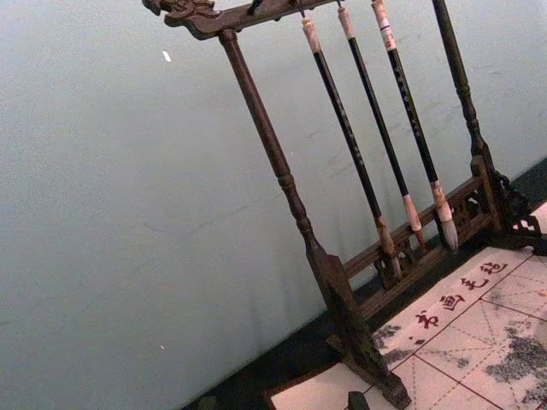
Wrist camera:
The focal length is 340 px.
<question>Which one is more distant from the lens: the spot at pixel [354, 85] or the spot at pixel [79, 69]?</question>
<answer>It would be the spot at pixel [354, 85].</answer>
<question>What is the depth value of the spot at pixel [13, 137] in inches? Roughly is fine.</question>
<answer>The spot at pixel [13, 137] sits about 12 inches away.</answer>
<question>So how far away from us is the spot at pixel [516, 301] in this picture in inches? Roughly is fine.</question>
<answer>Somewhere near 11 inches.</answer>
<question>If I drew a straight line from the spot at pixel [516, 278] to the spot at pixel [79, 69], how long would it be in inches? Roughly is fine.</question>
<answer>Around 17 inches, point to point.</answer>
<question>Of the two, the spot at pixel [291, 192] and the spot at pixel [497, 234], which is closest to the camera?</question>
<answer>The spot at pixel [291, 192] is closer.</answer>
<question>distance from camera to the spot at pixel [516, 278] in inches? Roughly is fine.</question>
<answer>12 inches from the camera.</answer>
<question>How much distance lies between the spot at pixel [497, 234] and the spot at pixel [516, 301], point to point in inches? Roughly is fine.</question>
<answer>About 4 inches, straight-line.</answer>
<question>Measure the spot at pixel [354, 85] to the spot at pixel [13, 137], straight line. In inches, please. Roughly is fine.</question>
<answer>Best guess: 14 inches.</answer>
